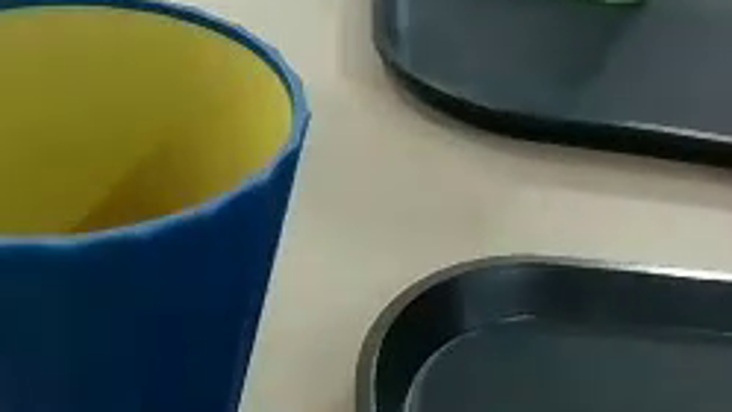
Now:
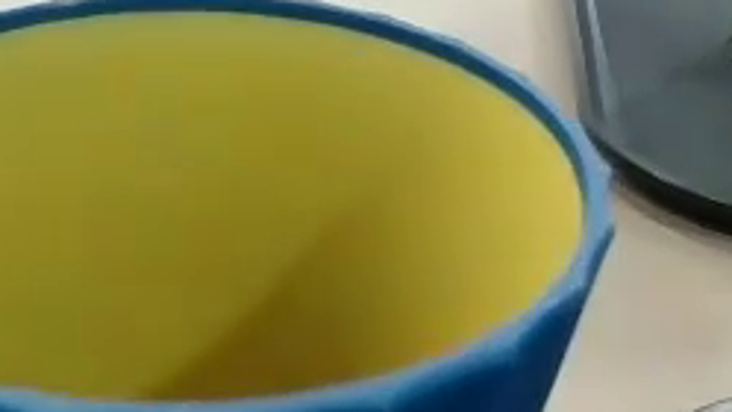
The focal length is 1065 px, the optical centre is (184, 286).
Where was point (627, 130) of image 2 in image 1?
[414, 49]
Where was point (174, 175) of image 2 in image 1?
[28, 112]
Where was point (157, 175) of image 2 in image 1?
[17, 112]
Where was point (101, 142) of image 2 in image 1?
out of view
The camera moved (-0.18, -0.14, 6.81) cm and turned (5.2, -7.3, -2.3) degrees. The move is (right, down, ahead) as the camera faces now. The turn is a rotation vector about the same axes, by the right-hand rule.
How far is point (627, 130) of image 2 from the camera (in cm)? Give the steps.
Match in image 1: (414, 49)
Lens distortion: too large to triangulate
Depth by eye ≈ 34.4 cm
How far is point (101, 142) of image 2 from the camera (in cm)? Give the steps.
Match in image 1: out of view, so can't triangulate
Depth by eye ≈ 12.5 cm
